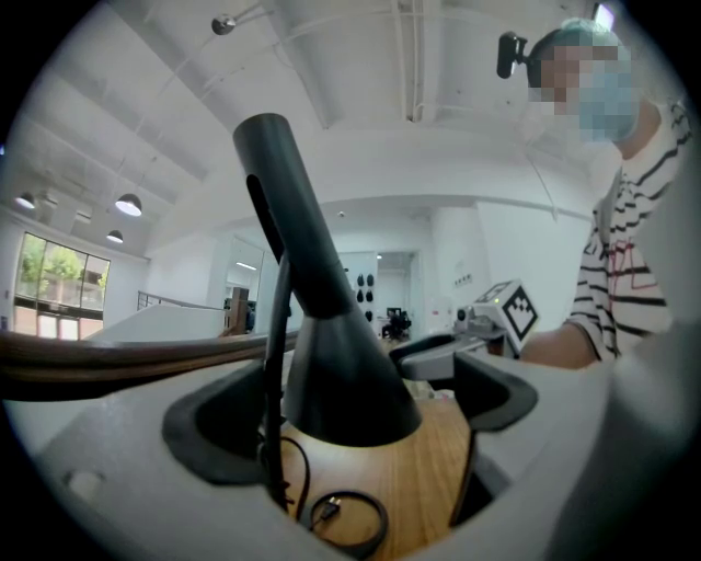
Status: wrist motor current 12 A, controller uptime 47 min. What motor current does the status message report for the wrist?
12 A

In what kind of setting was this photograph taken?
It was taken indoors, in a bright room with white walls and a high white ceiling.

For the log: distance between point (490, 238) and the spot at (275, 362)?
6.2 ft.

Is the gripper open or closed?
The gripper is open.

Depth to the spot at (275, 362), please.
0.3 ft.

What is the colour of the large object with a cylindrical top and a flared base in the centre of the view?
The object is black.

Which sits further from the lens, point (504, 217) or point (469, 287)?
Point (469, 287).

